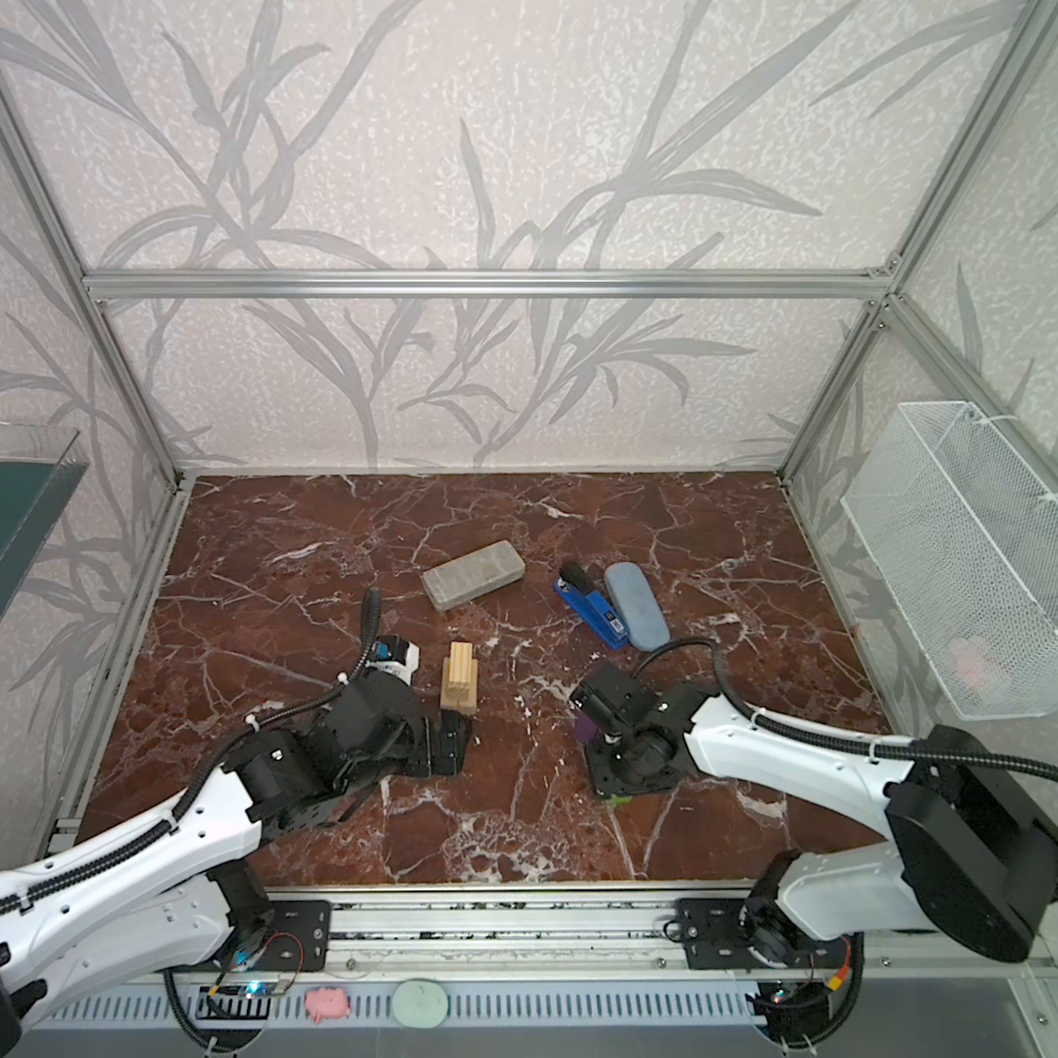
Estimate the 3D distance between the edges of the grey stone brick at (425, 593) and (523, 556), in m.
0.174
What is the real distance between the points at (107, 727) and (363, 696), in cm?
57.4
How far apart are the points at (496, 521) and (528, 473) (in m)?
0.140
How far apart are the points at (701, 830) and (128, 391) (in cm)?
109.5
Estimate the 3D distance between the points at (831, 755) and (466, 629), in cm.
59.0
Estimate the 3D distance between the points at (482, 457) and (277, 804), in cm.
85.1
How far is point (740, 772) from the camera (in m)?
0.580
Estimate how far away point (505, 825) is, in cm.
83.6
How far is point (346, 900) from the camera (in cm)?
79.0
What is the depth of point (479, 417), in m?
1.196
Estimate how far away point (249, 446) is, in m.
1.240
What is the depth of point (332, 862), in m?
0.810
